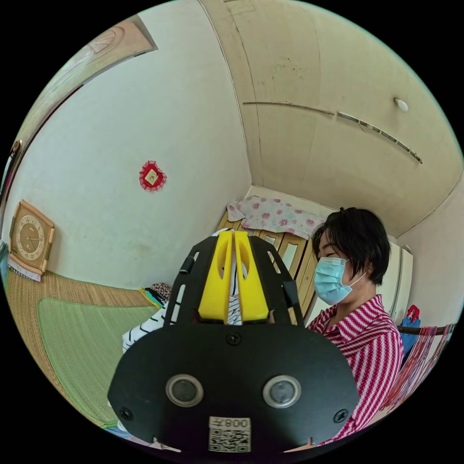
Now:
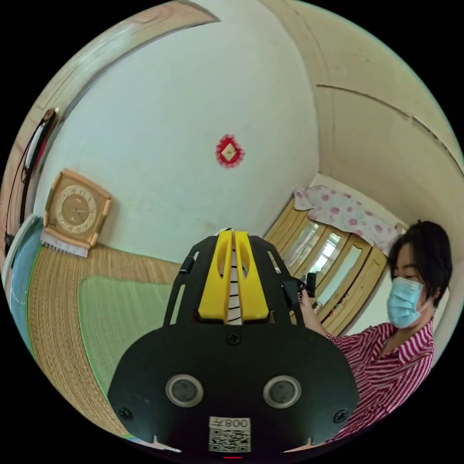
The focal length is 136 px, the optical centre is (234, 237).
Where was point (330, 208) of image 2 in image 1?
[261, 214]
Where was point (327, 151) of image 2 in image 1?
[255, 163]
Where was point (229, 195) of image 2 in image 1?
[157, 217]
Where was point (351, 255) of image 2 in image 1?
[288, 252]
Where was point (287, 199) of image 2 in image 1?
[221, 214]
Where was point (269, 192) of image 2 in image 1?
[199, 209]
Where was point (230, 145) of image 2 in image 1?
[152, 170]
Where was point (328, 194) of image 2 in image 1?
[259, 202]
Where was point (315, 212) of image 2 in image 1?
[247, 221]
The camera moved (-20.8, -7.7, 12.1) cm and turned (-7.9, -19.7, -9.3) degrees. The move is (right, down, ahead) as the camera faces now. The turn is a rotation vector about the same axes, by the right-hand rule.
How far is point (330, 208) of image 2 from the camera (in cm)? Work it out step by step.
Match in image 1: (261, 214)
Lens distortion: too large to triangulate
Depth by eye ≈ 162.5 cm
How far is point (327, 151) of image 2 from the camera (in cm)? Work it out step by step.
Match in image 1: (255, 163)
Lens distortion: too large to triangulate
Depth by eye ≈ 172.4 cm
